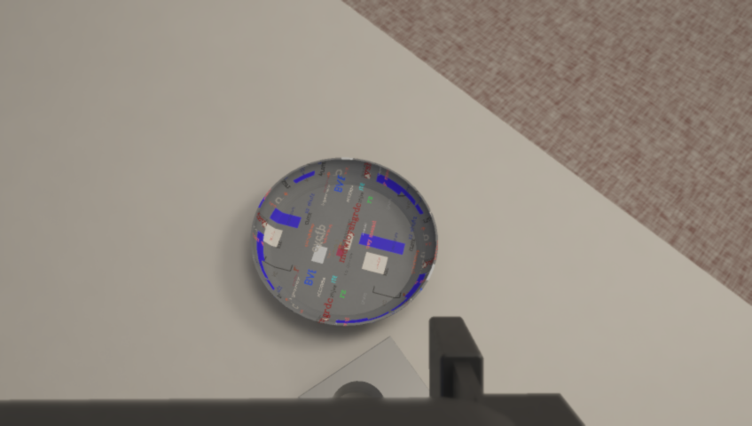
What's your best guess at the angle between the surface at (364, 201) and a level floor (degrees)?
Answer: 0°
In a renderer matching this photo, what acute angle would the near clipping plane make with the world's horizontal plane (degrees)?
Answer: 29°
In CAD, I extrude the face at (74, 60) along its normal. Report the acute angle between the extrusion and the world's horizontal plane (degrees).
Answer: 90°
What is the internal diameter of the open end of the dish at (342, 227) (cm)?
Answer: 8.5 centimeters
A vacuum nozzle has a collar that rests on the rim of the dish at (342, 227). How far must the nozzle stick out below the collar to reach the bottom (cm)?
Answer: 1.1 centimeters
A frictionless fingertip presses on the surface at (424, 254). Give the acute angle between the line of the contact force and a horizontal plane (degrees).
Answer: 44°
